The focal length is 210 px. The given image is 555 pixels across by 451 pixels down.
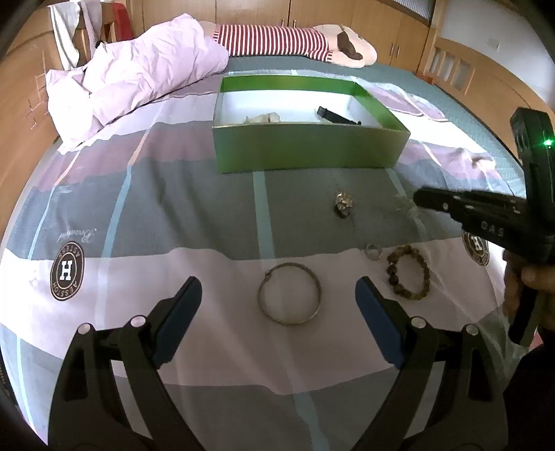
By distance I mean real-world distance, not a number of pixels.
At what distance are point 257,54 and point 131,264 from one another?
0.926m

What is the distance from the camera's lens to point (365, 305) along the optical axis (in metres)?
0.097

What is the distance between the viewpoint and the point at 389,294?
0.619ft

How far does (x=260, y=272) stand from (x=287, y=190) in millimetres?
110

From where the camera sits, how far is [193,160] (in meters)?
0.281

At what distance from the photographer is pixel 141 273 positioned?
0.181m

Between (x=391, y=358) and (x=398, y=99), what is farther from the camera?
(x=398, y=99)

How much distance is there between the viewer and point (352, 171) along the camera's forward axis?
11.43 inches

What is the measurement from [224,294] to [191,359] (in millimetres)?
70

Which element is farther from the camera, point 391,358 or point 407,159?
point 407,159

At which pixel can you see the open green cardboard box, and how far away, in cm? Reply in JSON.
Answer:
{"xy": [305, 149], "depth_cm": 25.6}

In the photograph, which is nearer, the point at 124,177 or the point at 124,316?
the point at 124,316

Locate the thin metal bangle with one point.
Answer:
[290,294]

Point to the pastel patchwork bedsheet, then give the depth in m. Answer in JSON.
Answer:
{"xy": [194, 194], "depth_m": 0.245}

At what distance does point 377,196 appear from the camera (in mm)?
266

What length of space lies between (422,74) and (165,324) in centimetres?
179.9

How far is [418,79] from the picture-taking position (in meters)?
0.945

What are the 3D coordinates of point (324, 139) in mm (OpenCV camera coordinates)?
(58, -99, 245)

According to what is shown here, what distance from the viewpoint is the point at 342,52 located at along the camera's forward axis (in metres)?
0.695

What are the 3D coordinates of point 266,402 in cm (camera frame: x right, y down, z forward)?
(-0.9, 14.9, 12.6)
